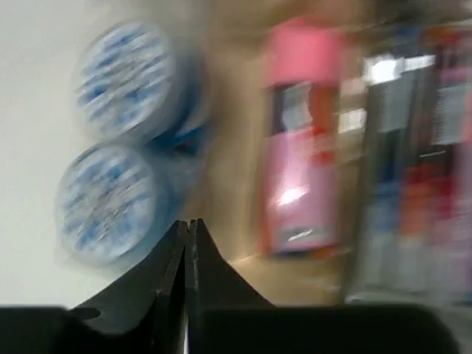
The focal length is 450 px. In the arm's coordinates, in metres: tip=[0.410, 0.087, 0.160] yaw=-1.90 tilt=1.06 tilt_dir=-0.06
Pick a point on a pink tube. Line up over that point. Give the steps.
Pink tube: at (299, 141)
Spot straight below the gripper: (267, 228)
Error right in the image ≈ 0.017 m
Error up in the image ≈ 0.043 m
Image right, in the arm's axes = (cos(yaw), sin(yaw)) = (cos(-1.90), sin(-1.90)) = (-0.323, -0.946)
Image up, in the arm's axes = (-sin(yaw), cos(yaw)) = (0.946, -0.323)
Move = error right * image right + error up * image up = 0.017 * (-0.323, -0.946) + 0.043 * (0.946, -0.323) = (0.035, -0.030) m
Goal = tip + move = (0.410, 0.087) + (0.035, -0.030) = (0.445, 0.057) m
Length of the move = sqrt(0.035^2 + (-0.030)^2) = 0.046 m
Lined up before the move (within 0.02 m)? 0.046 >= 0.02, so no
